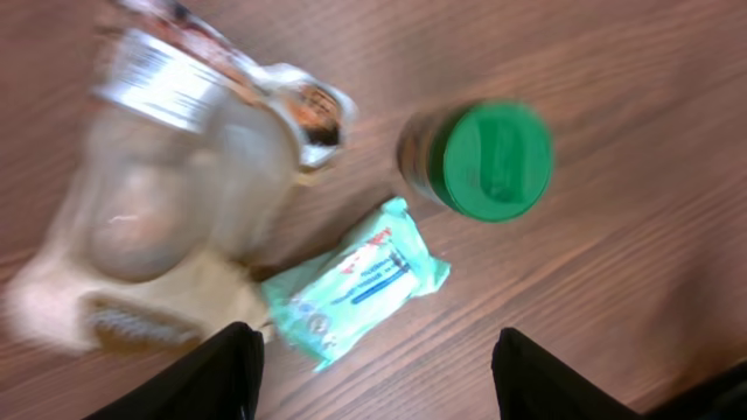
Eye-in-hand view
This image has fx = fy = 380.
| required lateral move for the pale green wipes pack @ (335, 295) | Left |
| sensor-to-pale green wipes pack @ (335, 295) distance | 25.6 cm |
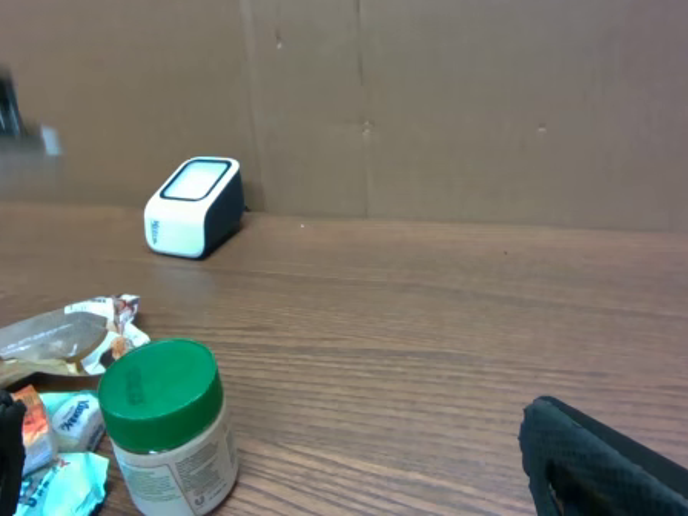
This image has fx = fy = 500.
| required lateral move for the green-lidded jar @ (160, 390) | Left |
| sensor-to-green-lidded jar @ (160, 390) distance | 26.4 cm |
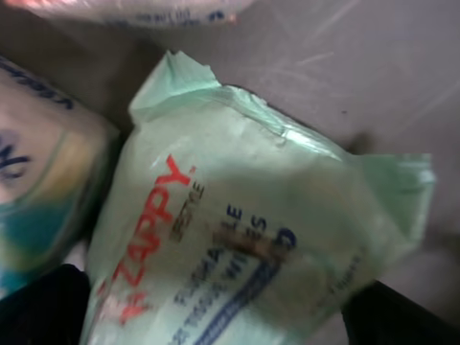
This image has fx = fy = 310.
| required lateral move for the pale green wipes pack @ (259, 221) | Right |
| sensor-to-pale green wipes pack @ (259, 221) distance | 6.9 cm |
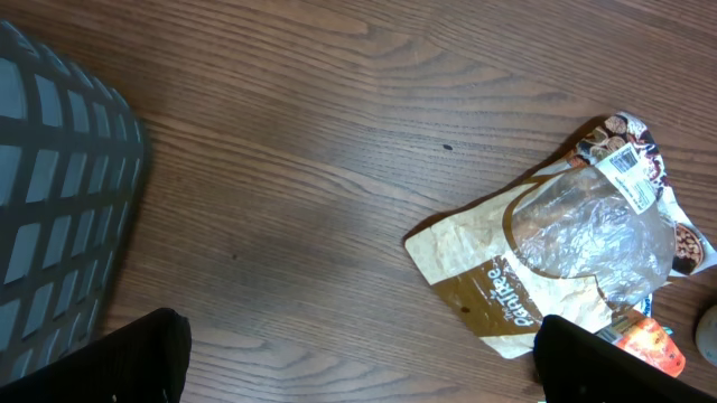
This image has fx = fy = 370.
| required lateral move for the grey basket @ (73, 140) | Left |
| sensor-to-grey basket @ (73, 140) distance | 18.0 cm |
